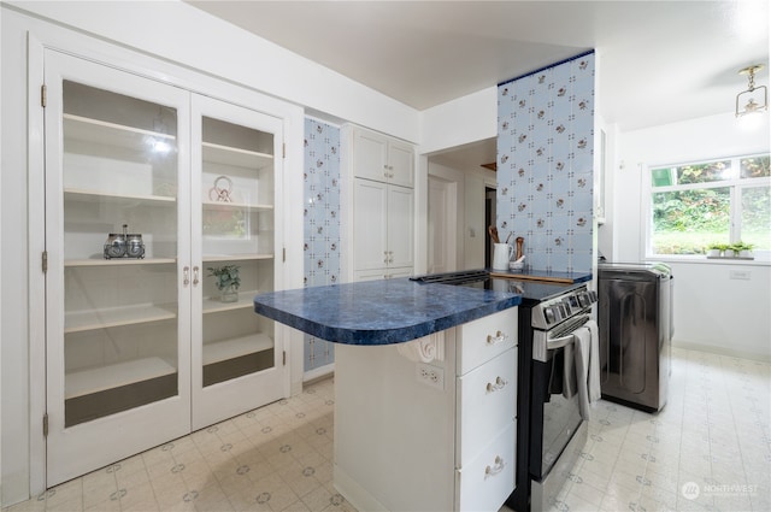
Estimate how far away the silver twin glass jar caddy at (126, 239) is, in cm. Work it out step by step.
Edges: (103, 247), (145, 247)
Physical size ≈ 23.1 cm
Size in pixels = 145 - 103 = 42 px
Focal length ≈ 330 px
Depth = focal length · physical size / size in pixels = 330 · 23.1 / 42 = 181.5 cm
